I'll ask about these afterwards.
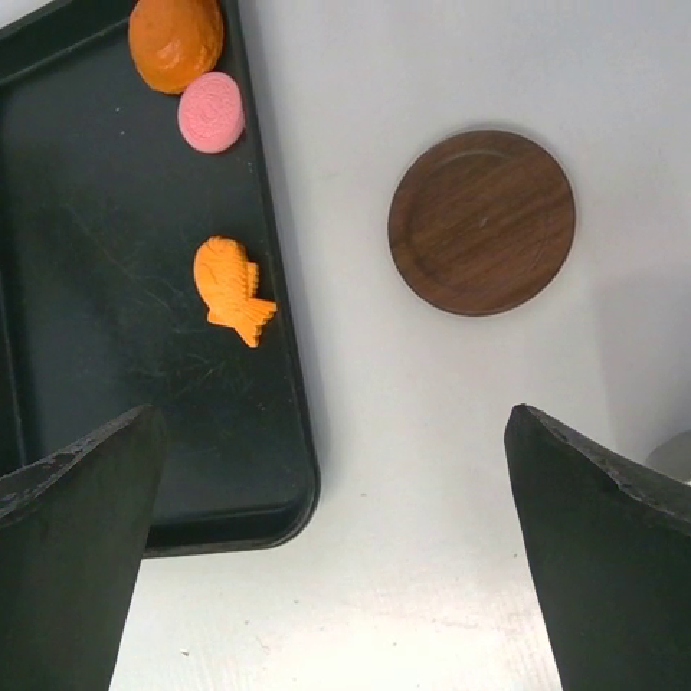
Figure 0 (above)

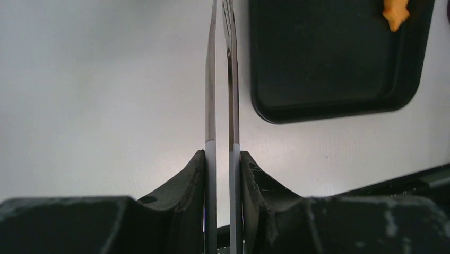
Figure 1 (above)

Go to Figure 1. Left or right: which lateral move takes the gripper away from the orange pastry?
left
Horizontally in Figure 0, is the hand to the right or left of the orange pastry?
right
